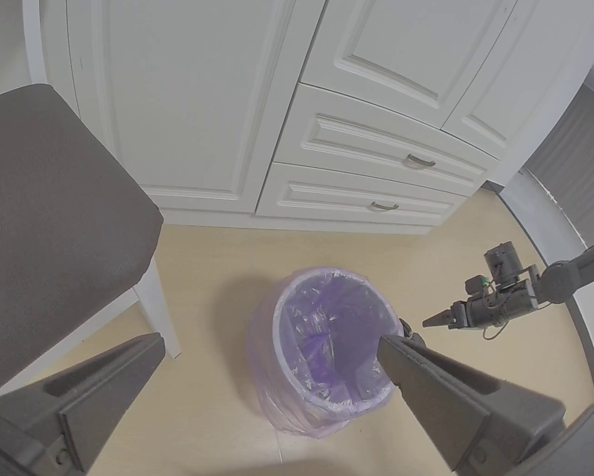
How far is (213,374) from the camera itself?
1.480 ft

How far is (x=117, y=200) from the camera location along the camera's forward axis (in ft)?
0.429

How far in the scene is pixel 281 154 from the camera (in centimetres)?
49.9

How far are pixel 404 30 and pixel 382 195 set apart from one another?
1.486ft

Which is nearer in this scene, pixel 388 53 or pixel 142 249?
pixel 142 249

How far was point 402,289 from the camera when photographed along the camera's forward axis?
78.4 centimetres

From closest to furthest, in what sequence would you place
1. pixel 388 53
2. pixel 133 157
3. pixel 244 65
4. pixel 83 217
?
pixel 83 217
pixel 244 65
pixel 388 53
pixel 133 157

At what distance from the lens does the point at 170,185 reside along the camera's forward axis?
499mm

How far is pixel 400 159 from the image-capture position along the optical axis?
1.930 feet

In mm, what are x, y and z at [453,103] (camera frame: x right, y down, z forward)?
(386, -313, 469)

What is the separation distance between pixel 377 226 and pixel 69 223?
857 mm

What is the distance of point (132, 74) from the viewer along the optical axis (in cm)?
28.1

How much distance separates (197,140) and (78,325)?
1.360 ft

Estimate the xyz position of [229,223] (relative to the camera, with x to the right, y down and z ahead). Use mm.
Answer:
(-195, -40, 667)

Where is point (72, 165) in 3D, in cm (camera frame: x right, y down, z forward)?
(-17.0, -5.3, 13.0)

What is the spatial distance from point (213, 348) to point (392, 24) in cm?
72.8

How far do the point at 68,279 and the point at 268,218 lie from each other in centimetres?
59.9

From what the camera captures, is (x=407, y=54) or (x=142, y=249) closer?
(x=142, y=249)

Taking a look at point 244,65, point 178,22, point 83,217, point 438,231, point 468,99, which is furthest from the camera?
point 438,231

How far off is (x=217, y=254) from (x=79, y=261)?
0.532 meters

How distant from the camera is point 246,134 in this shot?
44.2cm

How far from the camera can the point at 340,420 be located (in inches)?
11.41

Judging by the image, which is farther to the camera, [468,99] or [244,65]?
[468,99]
